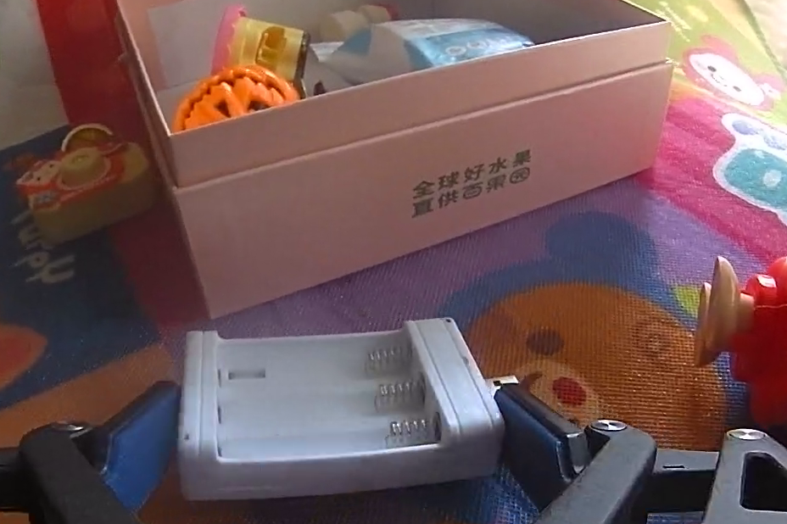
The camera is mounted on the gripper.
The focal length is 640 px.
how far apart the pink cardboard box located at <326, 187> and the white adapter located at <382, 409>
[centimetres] It's about 7.1 centimetres.
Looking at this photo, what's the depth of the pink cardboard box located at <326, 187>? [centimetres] Around 19.0 centimetres.
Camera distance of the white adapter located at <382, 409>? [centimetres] 14.8 centimetres from the camera.
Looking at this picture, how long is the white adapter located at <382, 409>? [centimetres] It measures roughly 7.1 centimetres.
